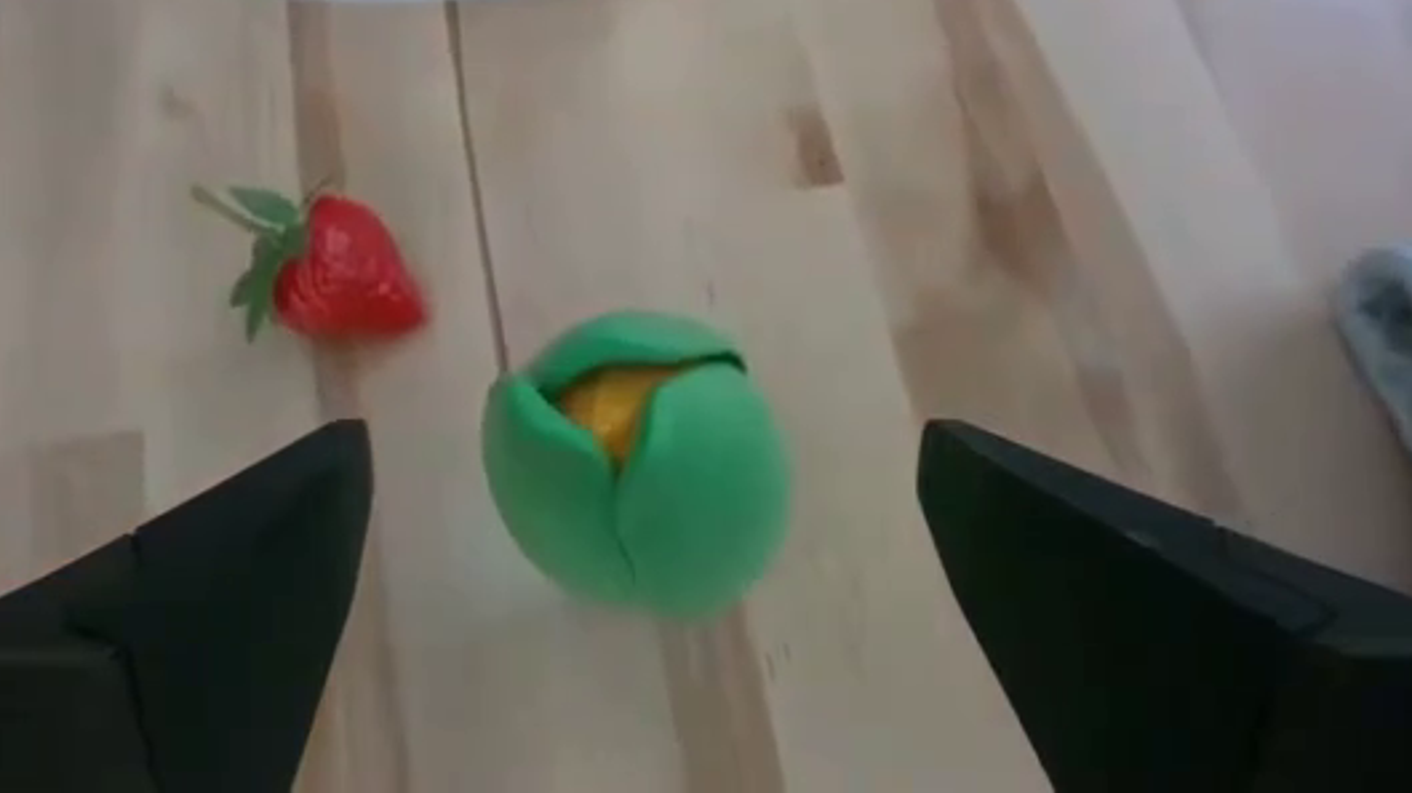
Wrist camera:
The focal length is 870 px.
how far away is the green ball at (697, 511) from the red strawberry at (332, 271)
10.2 cm.
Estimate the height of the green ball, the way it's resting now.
8.9 cm.
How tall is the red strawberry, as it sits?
3.3 cm.
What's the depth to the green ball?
11.3 cm.
